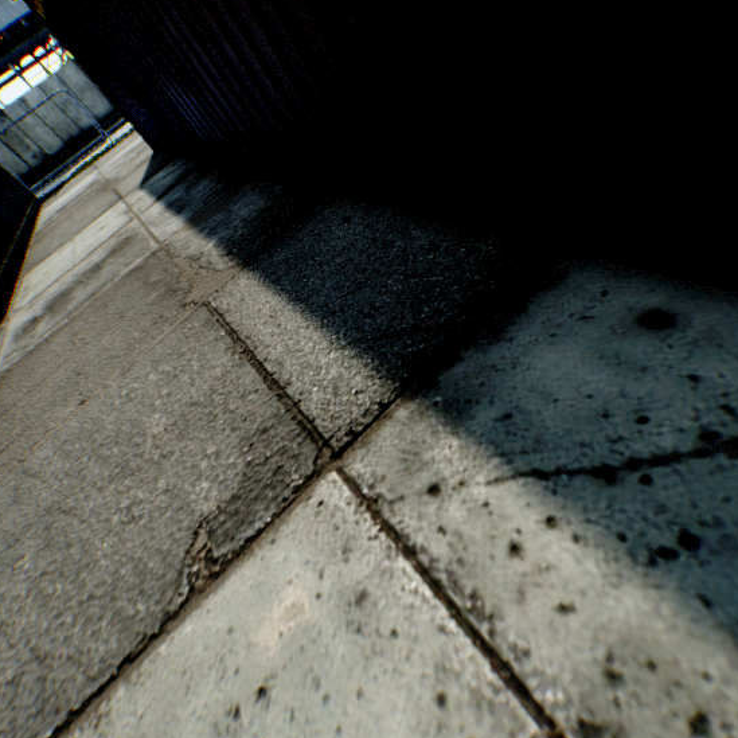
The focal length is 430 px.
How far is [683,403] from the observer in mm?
1070

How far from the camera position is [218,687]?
48.7 inches

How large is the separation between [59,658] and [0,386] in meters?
3.45

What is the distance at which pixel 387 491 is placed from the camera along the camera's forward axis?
4.44 feet

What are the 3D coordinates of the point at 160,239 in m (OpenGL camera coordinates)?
(-2.18, 1.36, -4.64)

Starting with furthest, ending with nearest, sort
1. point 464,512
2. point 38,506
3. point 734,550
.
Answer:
point 38,506, point 464,512, point 734,550

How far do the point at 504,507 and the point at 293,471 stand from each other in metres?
0.80

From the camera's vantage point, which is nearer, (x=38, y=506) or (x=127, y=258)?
(x=38, y=506)

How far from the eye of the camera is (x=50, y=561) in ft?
6.61

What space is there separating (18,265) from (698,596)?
10.3 meters

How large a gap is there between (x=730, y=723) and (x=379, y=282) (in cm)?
182

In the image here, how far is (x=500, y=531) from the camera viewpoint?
111 cm

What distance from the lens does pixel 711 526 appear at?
893 millimetres

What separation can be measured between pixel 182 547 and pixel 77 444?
55.4 inches

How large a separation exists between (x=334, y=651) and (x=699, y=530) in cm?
93

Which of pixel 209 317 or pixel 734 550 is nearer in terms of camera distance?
pixel 734 550

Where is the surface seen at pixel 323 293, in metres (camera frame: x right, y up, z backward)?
(-0.24, 0.40, -2.31)

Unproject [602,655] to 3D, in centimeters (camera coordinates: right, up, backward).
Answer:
(48, -58, -86)

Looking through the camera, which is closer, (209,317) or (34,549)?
(34,549)

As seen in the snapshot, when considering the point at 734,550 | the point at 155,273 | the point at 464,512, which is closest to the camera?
the point at 734,550

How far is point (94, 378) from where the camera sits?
3.12 metres

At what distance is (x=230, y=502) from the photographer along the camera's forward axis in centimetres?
167

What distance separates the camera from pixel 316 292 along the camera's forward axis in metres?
2.35
